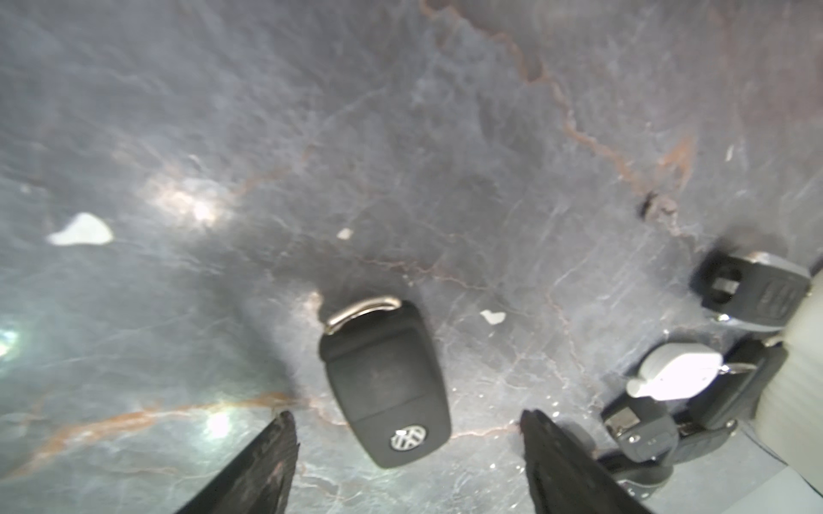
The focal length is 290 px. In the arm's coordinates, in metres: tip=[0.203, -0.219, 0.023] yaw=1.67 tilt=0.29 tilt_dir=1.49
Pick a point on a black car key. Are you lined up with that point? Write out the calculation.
Black car key: pixel (384, 375)
Spot straight below the gripper: (408, 422)
Offset right in the image ≈ -0.007 m
Offset up in the image ≈ 0.022 m
Image right, in the arm's axes = (cos(yaw), sin(yaw)) = (cos(1.67), sin(1.67)) = (-0.099, 0.995)
Image up, in the arm's axes = (-sin(yaw), cos(yaw)) = (-0.995, -0.099)
Move = offset right × image right + offset up × image up = -0.007 × (-0.099, 0.995) + 0.022 × (-0.995, -0.099) = (-0.021, -0.009) m
Target = tip + move = (0.203, -0.219) + (-0.021, -0.009) = (0.182, -0.228) m
Length of the move = √((-0.021)² + (-0.009)²) = 0.023 m
Lined up (within 0.02 m)? 0.023 ≥ 0.02, so no
